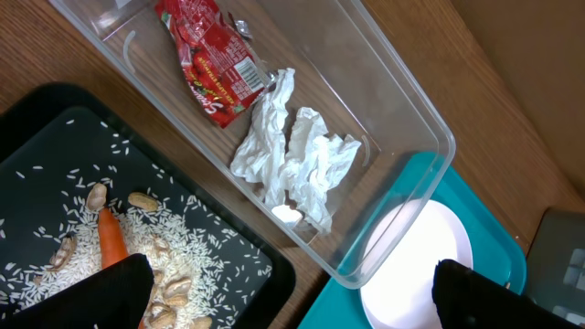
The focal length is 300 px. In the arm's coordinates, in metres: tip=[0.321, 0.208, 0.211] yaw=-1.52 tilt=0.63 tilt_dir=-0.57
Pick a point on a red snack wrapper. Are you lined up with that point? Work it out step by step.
Red snack wrapper: at (220, 69)
Where the gripper would land if lowered vertically: (206, 207)
Error right in the picture: about 0.007 m
Error up in the picture: about 0.132 m
Picture right, in the arm's axes = (cos(yaw), sin(yaw)) = (cos(-1.52), sin(-1.52)) = (0.051, -0.999)
Picture up, in the arm's axes = (-sin(yaw), cos(yaw)) = (0.999, 0.051)
Move = error right * picture right + error up * picture up = 0.007 * (0.051, -0.999) + 0.132 * (0.999, 0.051) = (0.132, 0.000) m
Target = tip + move = (0.321, 0.208) + (0.132, 0.000) = (0.453, 0.208) m
Distance to move = sqrt(0.132^2 + 0.000^2) = 0.132 m
Lined up (within 0.02 m)? 0.132 >= 0.02, so no
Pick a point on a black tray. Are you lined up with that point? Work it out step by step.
Black tray: at (37, 143)
Where the gripper would land if lowered vertically: (206, 207)
Error right in the picture: about -0.137 m
Error up in the picture: about 0.056 m
Picture right, in the arm's axes = (cos(yaw), sin(yaw)) = (cos(-1.52), sin(-1.52)) = (0.051, -0.999)
Picture up, in the arm's axes = (-sin(yaw), cos(yaw)) = (0.999, 0.051)
Move = error right * picture right + error up * picture up = -0.137 * (0.051, -0.999) + 0.056 * (0.999, 0.051) = (0.049, 0.140) m
Target = tip + move = (0.321, 0.208) + (0.049, 0.140) = (0.370, 0.348) m
Distance to move = sqrt(0.049^2 + 0.140^2) = 0.148 m
Lined up (within 0.02 m)? 0.148 >= 0.02, so no
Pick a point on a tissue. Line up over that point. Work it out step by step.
Tissue: at (259, 159)
Where the gripper would land if lowered vertically: (206, 207)
Error right in the picture: about 0.048 m
Error up in the picture: about 0.049 m
Picture right, in the arm's axes = (cos(yaw), sin(yaw)) = (cos(-1.52), sin(-1.52)) = (0.051, -0.999)
Picture up, in the arm's axes = (-sin(yaw), cos(yaw)) = (0.999, 0.051)
Move = error right * picture right + error up * picture up = 0.048 * (0.051, -0.999) + 0.049 * (0.999, 0.051) = (0.051, -0.045) m
Target = tip + move = (0.321, 0.208) + (0.051, -0.045) = (0.372, 0.163) m
Distance to move = sqrt(0.051^2 + (-0.045)^2) = 0.068 m
Lined up to begin with (within 0.02 m)? 0.068 >= 0.02, so no
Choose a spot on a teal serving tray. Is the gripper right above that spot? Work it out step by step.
Teal serving tray: at (335, 312)
Where the gripper would land if lowered vertically: (206, 207)
Error right in the picture: about 0.151 m
Error up in the picture: about -0.127 m
Picture right, in the arm's axes = (cos(yaw), sin(yaw)) = (cos(-1.52), sin(-1.52)) = (0.051, -0.999)
Picture up, in the arm's axes = (-sin(yaw), cos(yaw)) = (0.999, 0.051)
Move = error right * picture right + error up * picture up = 0.151 * (0.051, -0.999) + (-0.127) * (0.999, 0.051) = (-0.119, -0.157) m
Target = tip + move = (0.321, 0.208) + (-0.119, -0.157) = (0.202, 0.051) m
Distance to move = sqrt((-0.119)^2 + (-0.157)^2) = 0.197 m
Lined up (within 0.02 m)? 0.197 >= 0.02, so no
